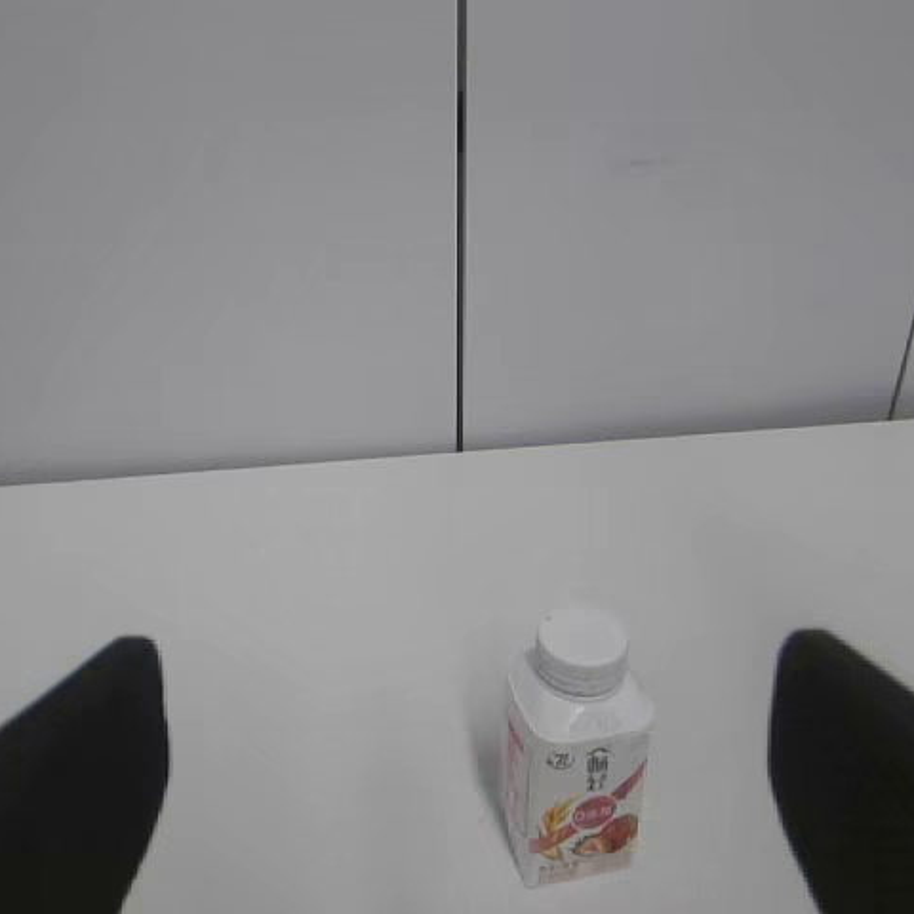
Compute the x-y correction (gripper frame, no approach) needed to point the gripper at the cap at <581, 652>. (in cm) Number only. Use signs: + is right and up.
(5, -13)
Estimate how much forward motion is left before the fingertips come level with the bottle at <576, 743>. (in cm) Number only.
19
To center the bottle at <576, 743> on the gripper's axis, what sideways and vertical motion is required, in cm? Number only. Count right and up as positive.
(4, -16)
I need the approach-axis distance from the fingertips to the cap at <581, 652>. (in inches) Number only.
8
